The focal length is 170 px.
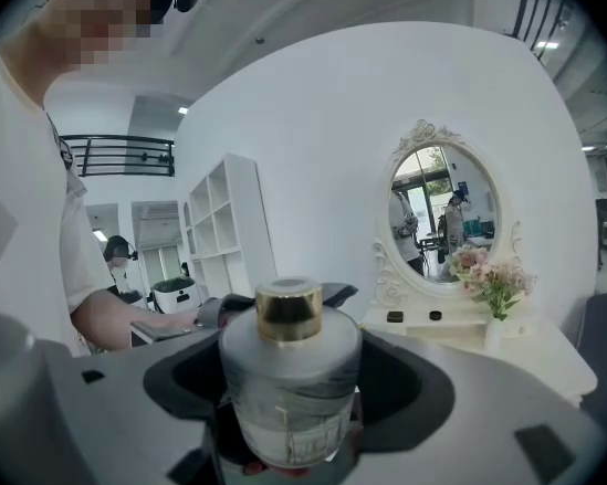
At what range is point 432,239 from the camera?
0.64m

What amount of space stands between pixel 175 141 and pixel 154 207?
1332 millimetres

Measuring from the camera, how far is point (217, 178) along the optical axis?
1.16 meters

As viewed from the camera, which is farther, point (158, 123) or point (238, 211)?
point (158, 123)

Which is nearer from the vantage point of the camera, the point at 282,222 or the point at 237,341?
the point at 237,341

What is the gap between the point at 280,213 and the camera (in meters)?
1.11

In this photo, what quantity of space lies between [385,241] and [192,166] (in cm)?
245.9

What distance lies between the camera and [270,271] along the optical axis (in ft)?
3.80

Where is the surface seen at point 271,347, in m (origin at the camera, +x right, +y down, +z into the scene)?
(-0.013, 0.043, 0.060)

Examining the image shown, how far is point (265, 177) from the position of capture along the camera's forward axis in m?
1.15

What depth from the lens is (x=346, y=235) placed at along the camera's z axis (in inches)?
33.37

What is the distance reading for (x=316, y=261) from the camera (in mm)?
978

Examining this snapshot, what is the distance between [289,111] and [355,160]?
2.029ft

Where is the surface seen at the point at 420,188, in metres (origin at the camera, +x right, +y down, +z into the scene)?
(0.507, -0.237, 0.635)

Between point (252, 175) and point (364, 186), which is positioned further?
point (252, 175)

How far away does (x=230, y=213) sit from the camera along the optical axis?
1119mm

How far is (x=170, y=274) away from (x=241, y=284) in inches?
183.72

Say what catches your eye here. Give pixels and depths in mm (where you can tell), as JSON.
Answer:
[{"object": "bottle", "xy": [291, 385], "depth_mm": 48}, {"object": "oval mirror", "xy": [442, 218]}]
